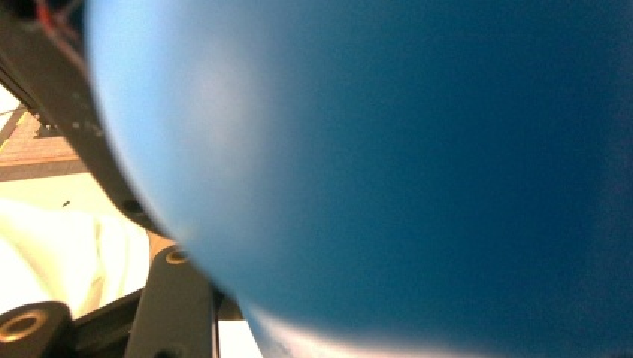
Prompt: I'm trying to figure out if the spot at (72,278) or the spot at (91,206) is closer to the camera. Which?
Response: the spot at (72,278)

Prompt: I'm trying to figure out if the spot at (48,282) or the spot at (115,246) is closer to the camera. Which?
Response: the spot at (48,282)

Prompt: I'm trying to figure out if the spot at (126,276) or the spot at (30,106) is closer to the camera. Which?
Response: the spot at (126,276)

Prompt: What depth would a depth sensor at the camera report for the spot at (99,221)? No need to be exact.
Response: approximately 41 centimetres

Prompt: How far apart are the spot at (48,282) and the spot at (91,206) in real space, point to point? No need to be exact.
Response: approximately 107 centimetres

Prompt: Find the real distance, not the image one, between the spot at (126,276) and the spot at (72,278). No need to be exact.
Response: approximately 5 centimetres

